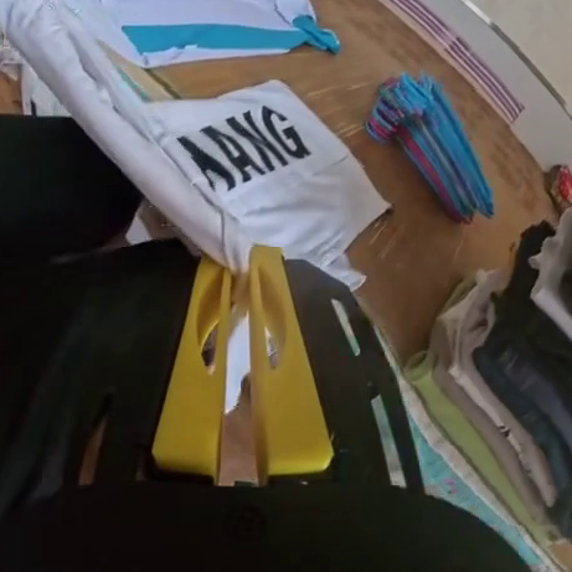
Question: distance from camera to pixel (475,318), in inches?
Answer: 19.9 in

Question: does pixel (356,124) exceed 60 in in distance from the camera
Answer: no

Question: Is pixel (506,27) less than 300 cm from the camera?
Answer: yes

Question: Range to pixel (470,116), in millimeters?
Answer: 1316 mm

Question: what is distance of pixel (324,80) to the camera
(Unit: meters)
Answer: 0.741 m

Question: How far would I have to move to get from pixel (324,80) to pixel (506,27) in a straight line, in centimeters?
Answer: 167.1 cm

